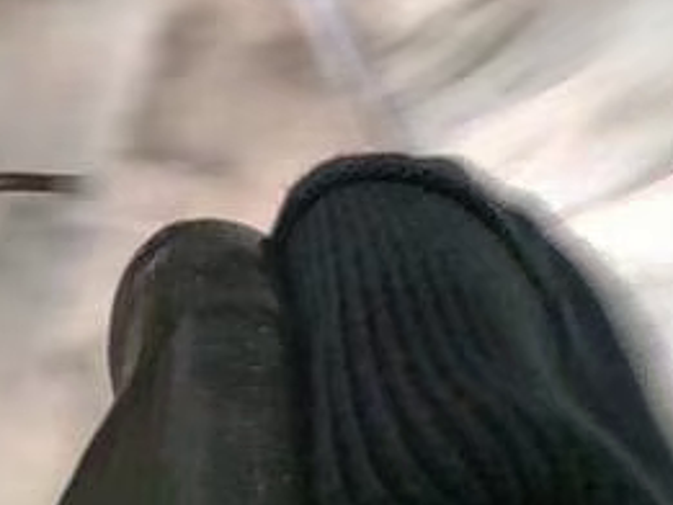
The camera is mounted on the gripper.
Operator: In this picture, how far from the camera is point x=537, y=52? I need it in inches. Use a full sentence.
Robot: Point x=537, y=52 is at a depth of 39.5 inches.
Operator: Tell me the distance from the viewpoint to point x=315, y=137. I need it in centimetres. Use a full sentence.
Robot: The camera is separated from point x=315, y=137 by 104.5 centimetres.
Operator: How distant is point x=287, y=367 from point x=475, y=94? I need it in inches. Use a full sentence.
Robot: A straight line from point x=475, y=94 to point x=287, y=367 would be 37.8 inches long.
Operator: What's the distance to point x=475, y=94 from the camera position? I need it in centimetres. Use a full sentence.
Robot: In this image, the depth of point x=475, y=94 is roughly 100.5 centimetres.
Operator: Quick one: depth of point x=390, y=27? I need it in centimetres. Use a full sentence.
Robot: The estimated depth of point x=390, y=27 from the camera is 108.4 centimetres.
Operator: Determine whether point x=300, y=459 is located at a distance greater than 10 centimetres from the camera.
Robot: no
